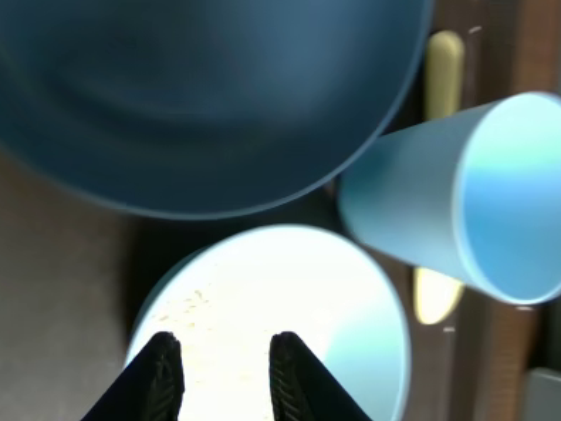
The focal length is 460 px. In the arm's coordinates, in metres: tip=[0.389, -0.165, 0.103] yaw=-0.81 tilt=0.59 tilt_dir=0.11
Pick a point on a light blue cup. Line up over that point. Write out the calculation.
Light blue cup: at (475, 189)
Going straight down, the gripper lands at: (120, 269)
Offset right in the image ≈ 0.147 m
Offset up in the image ≈ 0.037 m
Image right, in the arm's axes = (cos(yaw), sin(yaw)) = (cos(-0.81), sin(-0.81)) = (0.689, -0.724)
Image up, in the arm's axes = (-sin(yaw), cos(yaw)) = (0.724, 0.689)
Move = offset right × image right + offset up × image up = 0.147 × (0.689, -0.724) + 0.037 × (0.724, 0.689) = (0.128, -0.081) m
Target = tip + move = (0.389, -0.165) + (0.128, -0.081) = (0.517, -0.246) m
Length of the move = √(0.128² + (-0.081)²) = 0.151 m
Lined up before the move (within 0.02 m)? 0.151 ≥ 0.02, so no
